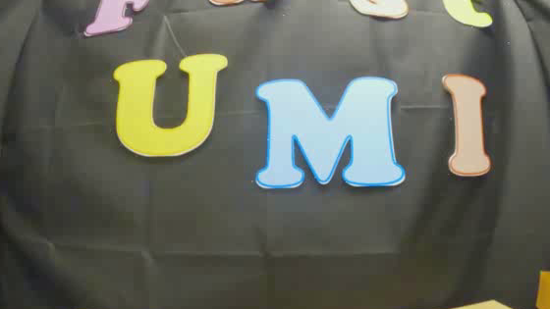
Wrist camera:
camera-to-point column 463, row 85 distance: 33.2 inches
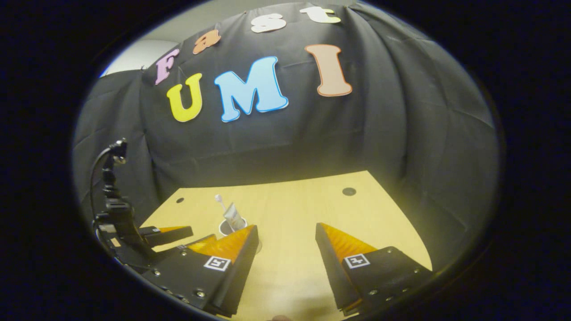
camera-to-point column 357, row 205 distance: 16.7 inches
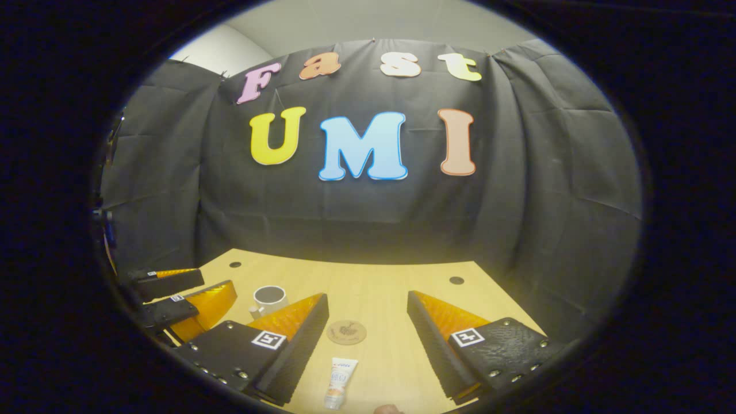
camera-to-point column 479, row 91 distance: 22.7 inches
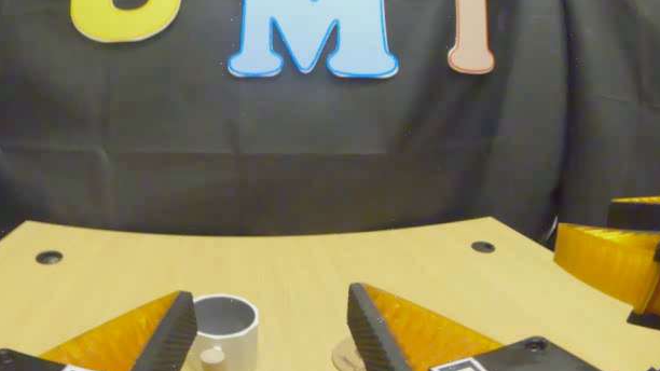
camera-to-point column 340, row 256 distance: 28.0 inches
